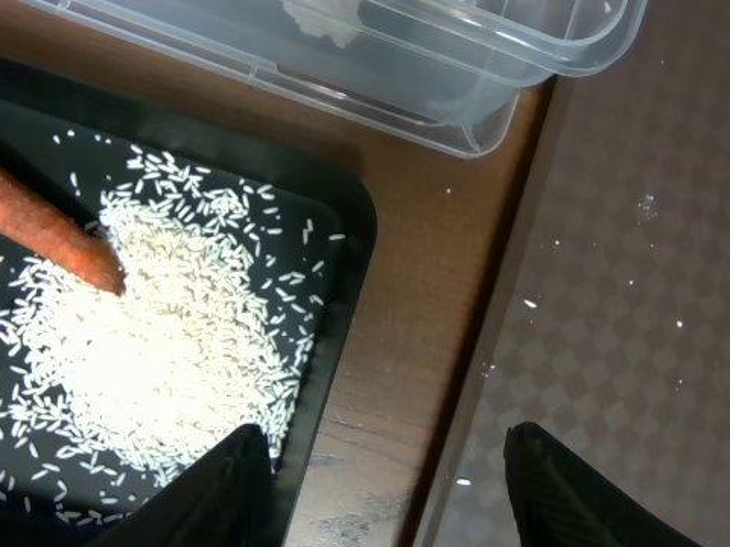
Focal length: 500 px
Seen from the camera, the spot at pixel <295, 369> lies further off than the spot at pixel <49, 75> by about 1.7 in.
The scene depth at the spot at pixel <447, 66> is 6.7 in.
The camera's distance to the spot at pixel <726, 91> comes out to 10.1 in.
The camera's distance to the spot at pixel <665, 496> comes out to 9.8 in.
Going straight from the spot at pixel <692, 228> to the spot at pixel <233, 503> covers 10.5 in.
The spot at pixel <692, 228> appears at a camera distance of 9.9 in.
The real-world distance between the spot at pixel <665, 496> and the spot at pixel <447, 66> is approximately 9.5 in.
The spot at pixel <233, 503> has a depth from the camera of 3.1 in.
